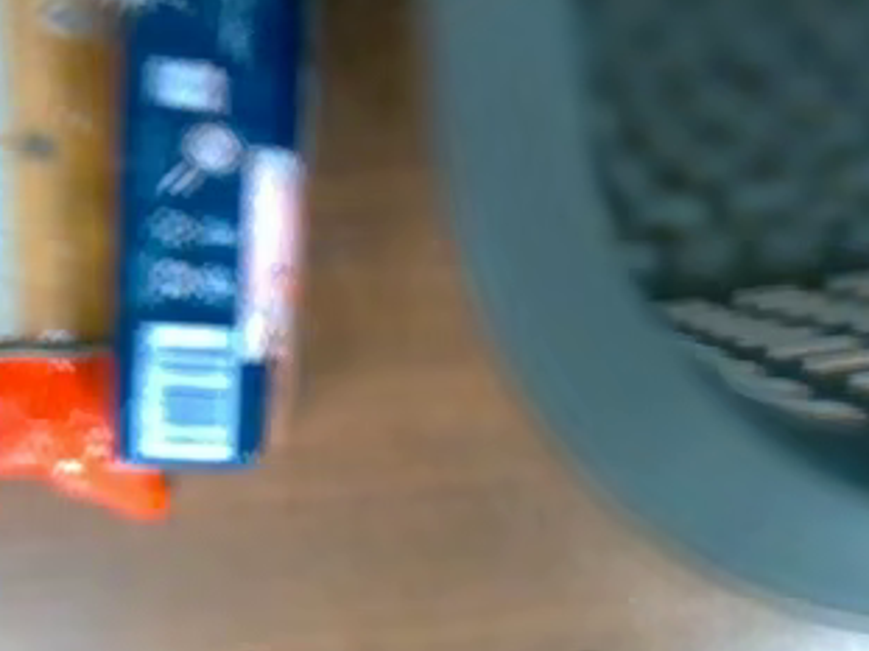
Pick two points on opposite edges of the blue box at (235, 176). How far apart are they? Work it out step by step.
Actual span ~ 6.0 cm
Edges: (121, 176), (300, 176)
Span in pixels = 300 - 121 = 179 px
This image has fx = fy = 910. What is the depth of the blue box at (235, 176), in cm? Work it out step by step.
Depth = focal length * actual span / span in pixels = 910 * 6.0 / 179 = 30.5 cm
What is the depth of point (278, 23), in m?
0.31
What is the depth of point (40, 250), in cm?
34.4
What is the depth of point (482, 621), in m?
0.40
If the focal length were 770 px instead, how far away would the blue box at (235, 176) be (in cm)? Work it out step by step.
Depth = focal length * actual span / span in pixels = 770 * 6.0 / 179 = 25.8 cm
